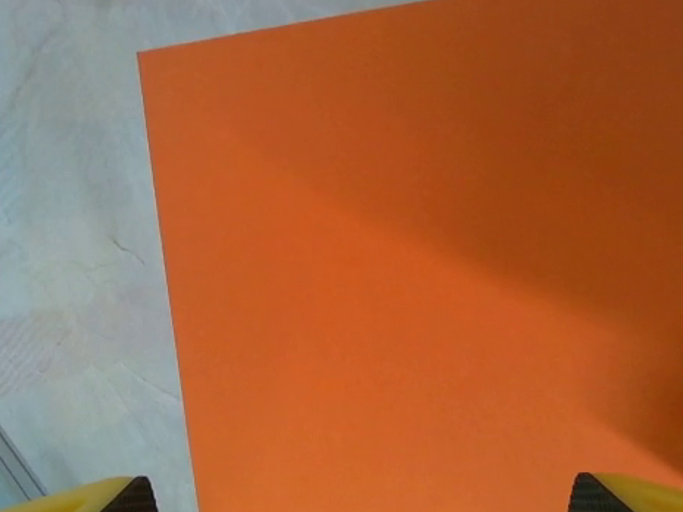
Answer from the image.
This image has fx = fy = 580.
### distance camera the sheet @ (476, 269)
Roughly 11.7 centimeters from the viewpoint.

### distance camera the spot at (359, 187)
Roughly 13.3 centimeters from the viewpoint.

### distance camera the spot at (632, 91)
Roughly 9.1 centimeters from the viewpoint.

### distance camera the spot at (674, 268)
Roughly 9.1 centimeters from the viewpoint.

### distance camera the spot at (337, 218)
Roughly 14.0 centimeters from the viewpoint.

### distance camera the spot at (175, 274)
Roughly 19.7 centimeters from the viewpoint.

